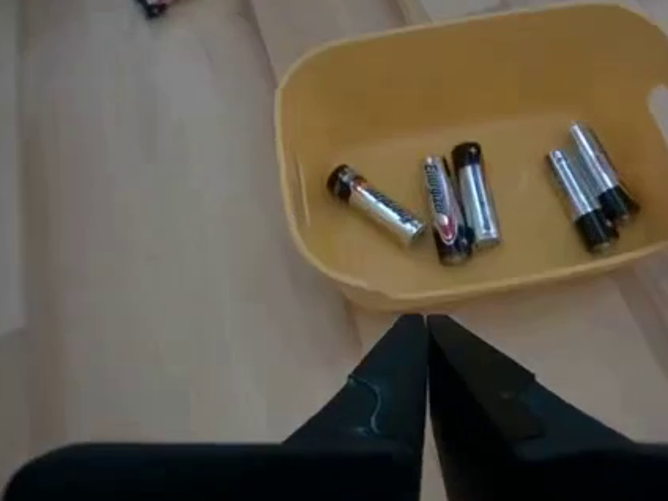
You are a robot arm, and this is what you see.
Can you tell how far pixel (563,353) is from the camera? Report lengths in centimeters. 20.0 cm
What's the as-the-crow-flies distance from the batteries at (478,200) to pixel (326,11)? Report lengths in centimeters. 15.4 cm
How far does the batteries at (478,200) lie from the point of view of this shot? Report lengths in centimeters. 21.9 cm
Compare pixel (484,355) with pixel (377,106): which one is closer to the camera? pixel (484,355)
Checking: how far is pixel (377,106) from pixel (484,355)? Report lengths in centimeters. 17.3 cm
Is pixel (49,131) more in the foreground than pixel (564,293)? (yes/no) no
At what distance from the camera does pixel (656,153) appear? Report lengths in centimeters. 20.0 cm
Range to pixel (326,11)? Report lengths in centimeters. 29.5 cm
